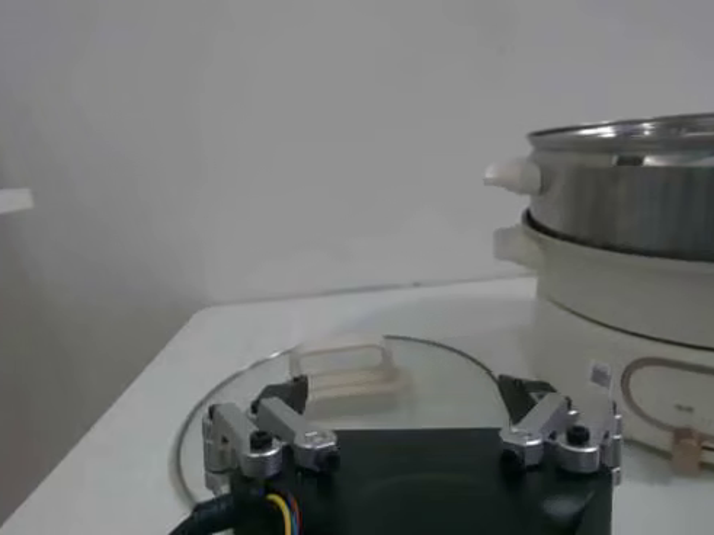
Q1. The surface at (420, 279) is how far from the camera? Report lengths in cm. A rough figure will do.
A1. 72

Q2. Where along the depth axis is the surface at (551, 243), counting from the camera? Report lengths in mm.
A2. 350

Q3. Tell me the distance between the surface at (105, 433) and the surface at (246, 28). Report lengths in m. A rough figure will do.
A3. 0.50

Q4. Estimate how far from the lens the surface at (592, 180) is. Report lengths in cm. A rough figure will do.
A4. 31

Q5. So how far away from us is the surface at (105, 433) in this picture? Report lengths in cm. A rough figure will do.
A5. 44

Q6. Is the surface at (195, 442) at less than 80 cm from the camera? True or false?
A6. True

